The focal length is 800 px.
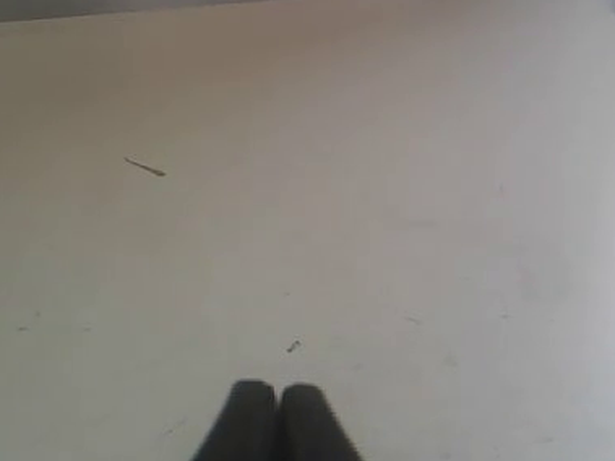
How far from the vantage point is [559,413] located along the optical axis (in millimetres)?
325

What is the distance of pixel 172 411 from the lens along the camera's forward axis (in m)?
0.335

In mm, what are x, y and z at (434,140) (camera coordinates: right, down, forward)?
(80, -57, 512)

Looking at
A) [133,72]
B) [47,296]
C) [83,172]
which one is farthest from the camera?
[133,72]

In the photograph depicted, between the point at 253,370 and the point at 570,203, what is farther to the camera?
the point at 570,203

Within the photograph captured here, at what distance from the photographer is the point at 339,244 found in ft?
1.397

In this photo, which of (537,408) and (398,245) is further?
(398,245)

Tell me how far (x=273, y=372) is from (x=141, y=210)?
160 mm

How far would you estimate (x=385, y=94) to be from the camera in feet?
1.864

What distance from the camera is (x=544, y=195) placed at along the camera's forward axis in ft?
1.484

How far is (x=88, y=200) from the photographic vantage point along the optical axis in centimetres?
47.7

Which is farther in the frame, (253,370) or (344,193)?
(344,193)

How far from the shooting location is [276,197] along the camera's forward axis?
1.536 feet

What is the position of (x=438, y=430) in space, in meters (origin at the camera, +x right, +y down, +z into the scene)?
(0.052, 0.079, 0.320)

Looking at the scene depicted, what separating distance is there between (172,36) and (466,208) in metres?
0.352

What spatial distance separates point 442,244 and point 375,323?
0.233ft

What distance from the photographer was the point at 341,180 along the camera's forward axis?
47.9 centimetres

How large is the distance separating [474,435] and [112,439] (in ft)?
0.476

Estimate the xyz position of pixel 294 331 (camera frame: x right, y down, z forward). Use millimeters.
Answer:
(-6, 47, 371)

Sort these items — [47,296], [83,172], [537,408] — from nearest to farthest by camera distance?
[537,408] → [47,296] → [83,172]

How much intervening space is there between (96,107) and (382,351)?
1.066 feet

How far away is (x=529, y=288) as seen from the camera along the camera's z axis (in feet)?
1.271

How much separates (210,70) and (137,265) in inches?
9.83
